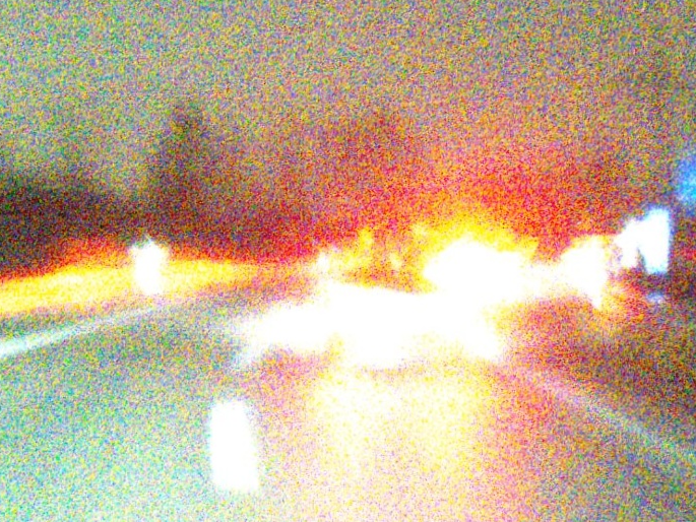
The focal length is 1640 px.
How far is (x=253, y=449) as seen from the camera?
531 inches

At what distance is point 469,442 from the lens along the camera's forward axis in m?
15.0

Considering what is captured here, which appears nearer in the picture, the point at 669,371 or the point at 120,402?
the point at 120,402

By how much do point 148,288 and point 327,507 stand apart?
3679 centimetres

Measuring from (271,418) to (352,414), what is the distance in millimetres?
1256

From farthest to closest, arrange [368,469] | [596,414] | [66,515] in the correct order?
1. [596,414]
2. [368,469]
3. [66,515]

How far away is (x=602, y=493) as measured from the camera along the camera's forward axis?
12.1 metres

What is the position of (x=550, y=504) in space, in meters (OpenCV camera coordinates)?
(1.33, 1.54, 11.24)

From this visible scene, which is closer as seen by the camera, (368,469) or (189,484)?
(189,484)

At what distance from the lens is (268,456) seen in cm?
1308

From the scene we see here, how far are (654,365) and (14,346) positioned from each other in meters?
10.4

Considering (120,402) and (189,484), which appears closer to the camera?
(189,484)

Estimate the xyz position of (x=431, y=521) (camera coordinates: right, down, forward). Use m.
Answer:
(0.50, 1.50, 10.09)

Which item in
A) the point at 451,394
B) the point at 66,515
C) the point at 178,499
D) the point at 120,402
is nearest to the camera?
the point at 66,515

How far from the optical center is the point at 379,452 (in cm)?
1355

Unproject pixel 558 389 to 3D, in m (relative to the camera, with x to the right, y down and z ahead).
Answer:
(2.68, 1.59, 21.85)

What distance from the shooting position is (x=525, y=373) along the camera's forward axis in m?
24.6

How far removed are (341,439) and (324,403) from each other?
277 cm

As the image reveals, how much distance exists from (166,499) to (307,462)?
8.12 ft

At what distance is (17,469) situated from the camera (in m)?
11.6

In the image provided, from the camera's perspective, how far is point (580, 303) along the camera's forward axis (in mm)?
46032

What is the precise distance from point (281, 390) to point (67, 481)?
8382 mm

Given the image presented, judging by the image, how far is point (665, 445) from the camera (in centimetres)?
1551
